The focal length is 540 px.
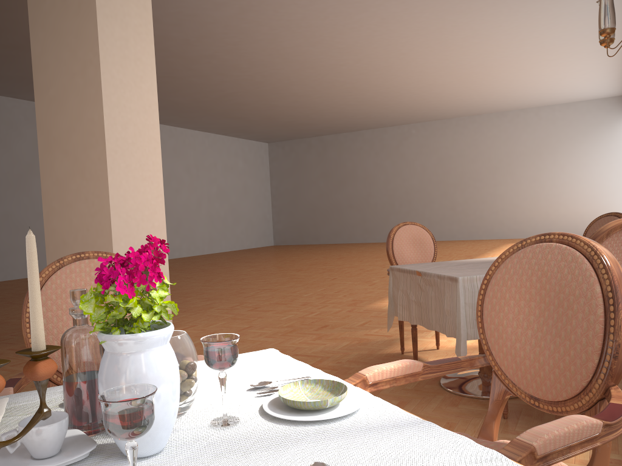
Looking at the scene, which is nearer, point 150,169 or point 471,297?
point 471,297

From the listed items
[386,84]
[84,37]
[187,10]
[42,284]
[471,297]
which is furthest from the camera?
[386,84]

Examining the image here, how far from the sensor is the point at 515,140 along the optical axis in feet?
54.9

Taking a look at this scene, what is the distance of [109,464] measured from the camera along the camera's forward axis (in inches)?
28.6

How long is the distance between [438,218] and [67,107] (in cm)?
1472

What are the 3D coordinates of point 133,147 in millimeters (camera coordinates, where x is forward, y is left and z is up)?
(4855, 1602, 834)

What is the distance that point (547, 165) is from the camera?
16.3 m

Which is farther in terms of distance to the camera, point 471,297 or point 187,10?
point 187,10

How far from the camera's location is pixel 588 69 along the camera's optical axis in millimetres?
12130

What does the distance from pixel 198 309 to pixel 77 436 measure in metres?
5.64

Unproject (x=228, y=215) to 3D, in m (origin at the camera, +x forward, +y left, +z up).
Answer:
(18.67, 2.85, 0.85)

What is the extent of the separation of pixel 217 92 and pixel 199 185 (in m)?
5.41

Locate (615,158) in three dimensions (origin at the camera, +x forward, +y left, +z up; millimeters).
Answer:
(15480, -8755, 2344)

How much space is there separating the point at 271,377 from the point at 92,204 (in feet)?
13.5

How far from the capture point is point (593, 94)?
14.9m

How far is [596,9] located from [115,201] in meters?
7.89

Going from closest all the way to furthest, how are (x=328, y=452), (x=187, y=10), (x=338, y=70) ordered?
(x=328, y=452)
(x=187, y=10)
(x=338, y=70)

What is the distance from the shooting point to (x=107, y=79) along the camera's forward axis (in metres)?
4.62

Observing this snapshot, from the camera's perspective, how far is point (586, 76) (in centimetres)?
1281

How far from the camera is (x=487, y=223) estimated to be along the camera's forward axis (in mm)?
17277

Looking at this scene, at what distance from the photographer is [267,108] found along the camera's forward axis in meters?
14.5

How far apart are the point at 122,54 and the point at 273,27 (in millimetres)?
4129

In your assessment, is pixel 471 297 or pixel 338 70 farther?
pixel 338 70
